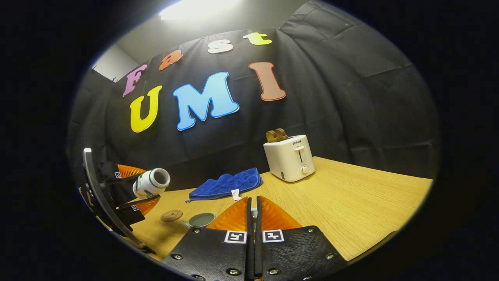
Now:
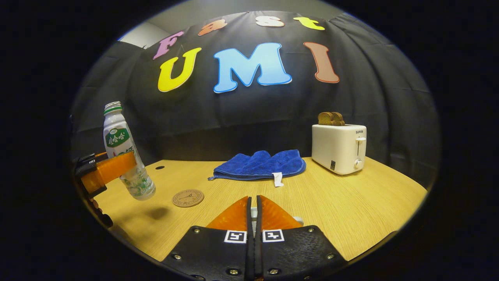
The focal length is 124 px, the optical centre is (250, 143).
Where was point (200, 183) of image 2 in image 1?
[180, 205]
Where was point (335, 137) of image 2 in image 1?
[277, 152]
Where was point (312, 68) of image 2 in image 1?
[258, 90]
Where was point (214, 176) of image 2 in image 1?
[190, 199]
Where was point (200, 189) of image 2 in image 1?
[180, 209]
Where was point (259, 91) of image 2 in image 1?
[214, 123]
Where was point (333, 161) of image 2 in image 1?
[281, 172]
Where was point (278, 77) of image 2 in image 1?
[228, 107]
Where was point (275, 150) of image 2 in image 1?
[236, 172]
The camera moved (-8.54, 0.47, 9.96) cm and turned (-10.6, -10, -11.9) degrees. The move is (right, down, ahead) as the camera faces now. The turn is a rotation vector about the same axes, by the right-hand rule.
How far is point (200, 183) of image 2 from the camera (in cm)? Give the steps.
Match in image 1: (180, 205)
Lens distortion: too large to triangulate
Depth by eye ≈ 35.6 cm
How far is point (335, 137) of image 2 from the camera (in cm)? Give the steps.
Match in image 1: (277, 152)
Lens distortion: too large to triangulate
Depth by eye ≈ 30.8 cm
